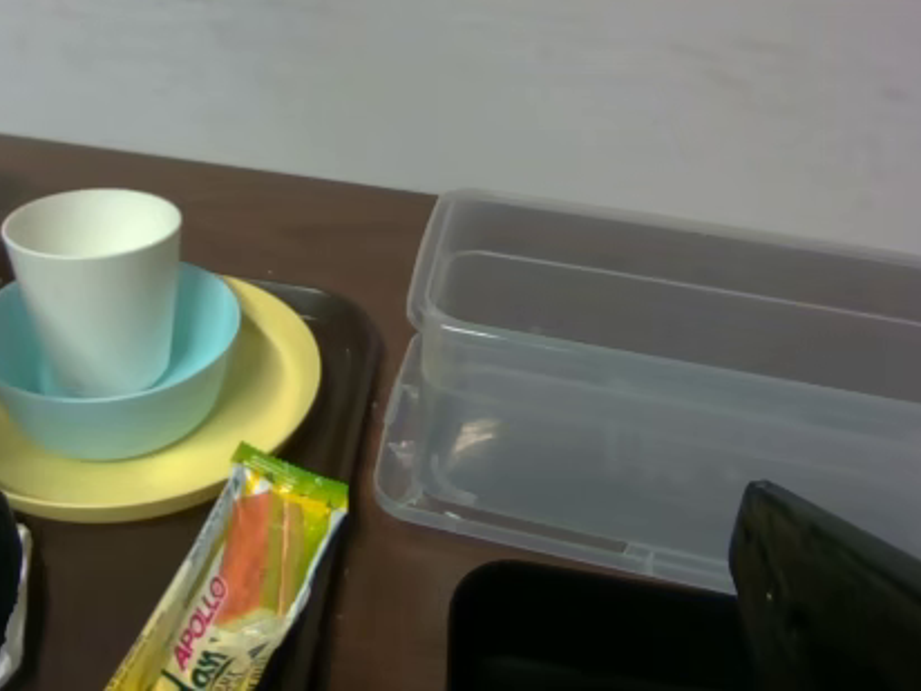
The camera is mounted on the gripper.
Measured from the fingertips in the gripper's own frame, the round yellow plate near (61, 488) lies 12.6 cm left, 13.2 cm down and 16.7 cm forward.
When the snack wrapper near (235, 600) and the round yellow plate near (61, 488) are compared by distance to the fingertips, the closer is the snack wrapper.
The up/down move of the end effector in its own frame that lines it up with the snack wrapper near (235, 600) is 13.3 cm down.
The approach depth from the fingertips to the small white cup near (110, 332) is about 19.8 cm.
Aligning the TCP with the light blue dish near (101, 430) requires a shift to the left.
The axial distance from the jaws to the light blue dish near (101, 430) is 17.3 cm.
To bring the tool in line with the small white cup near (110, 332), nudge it left.
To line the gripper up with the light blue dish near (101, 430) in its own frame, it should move 10.7 cm left and 10.7 cm down.
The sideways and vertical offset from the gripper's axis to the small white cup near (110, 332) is 10.7 cm left and 7.4 cm down.
